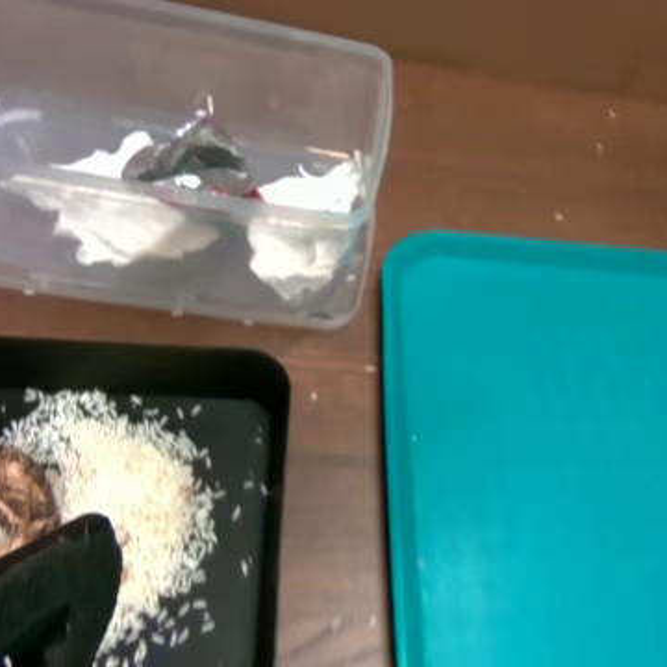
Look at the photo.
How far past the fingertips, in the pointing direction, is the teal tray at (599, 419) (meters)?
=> 0.264 m
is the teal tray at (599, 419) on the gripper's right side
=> yes
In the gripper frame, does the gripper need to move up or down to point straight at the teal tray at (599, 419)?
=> down
